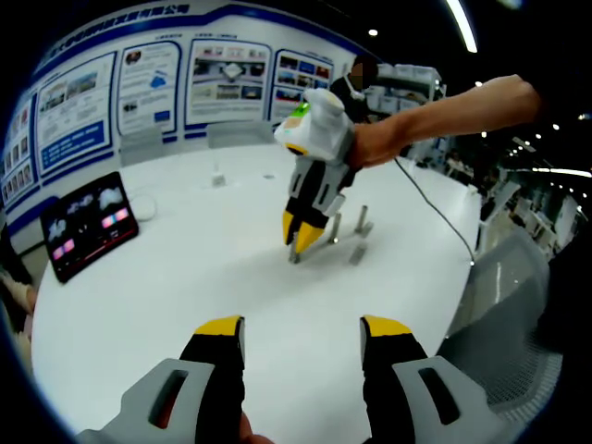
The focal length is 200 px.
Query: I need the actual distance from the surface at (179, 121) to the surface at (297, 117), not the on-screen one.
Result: The straight-line distance between the surface at (179, 121) and the surface at (297, 117) is 2.075 metres.
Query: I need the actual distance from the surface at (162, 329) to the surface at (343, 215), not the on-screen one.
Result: The straight-line distance between the surface at (162, 329) and the surface at (343, 215) is 0.411 metres.
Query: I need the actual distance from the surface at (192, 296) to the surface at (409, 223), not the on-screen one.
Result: The straight-line distance between the surface at (192, 296) and the surface at (409, 223) is 0.494 metres.
